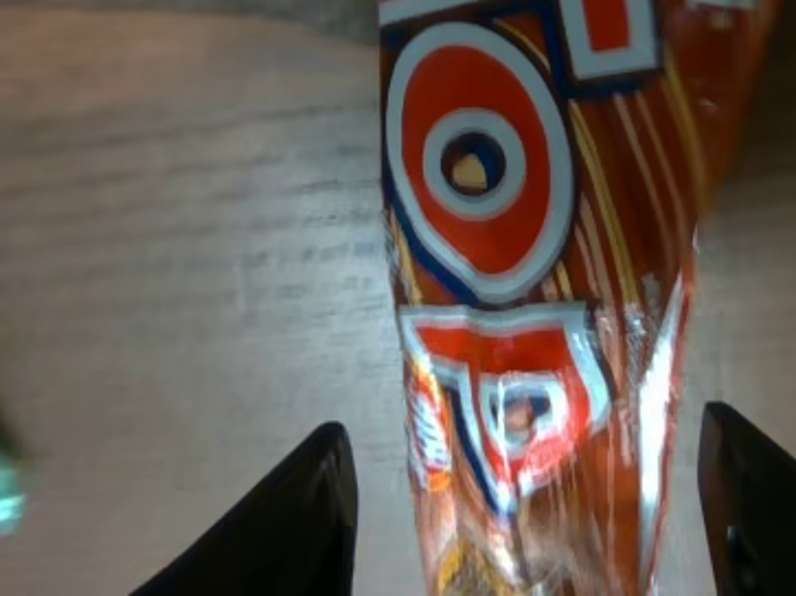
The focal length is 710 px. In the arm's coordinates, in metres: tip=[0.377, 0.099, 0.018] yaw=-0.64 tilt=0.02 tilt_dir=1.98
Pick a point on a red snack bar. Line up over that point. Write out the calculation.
Red snack bar: at (525, 174)
Going straight down, the gripper lands at: (510, 352)
Offset right in the picture ≈ 0.001 m
Offset up in the picture ≈ 0.042 m
Picture right, in the arm's axes = (cos(yaw), sin(yaw)) = (cos(-0.64), sin(-0.64)) = (0.802, -0.597)
Picture up, in the arm's axes = (-sin(yaw), cos(yaw)) = (0.597, 0.802)
Move = offset right × picture right + offset up × picture up = 0.001 × (0.802, -0.597) + 0.042 × (0.597, 0.802) = (0.026, 0.033) m
Goal = tip + move = (0.377, 0.099) + (0.026, 0.033) = (0.403, 0.132) m
Distance to move = √(0.026² + 0.033²) = 0.042 m
Lined up to begin with (within 0.02 m)? 0.042 ≥ 0.02, so no
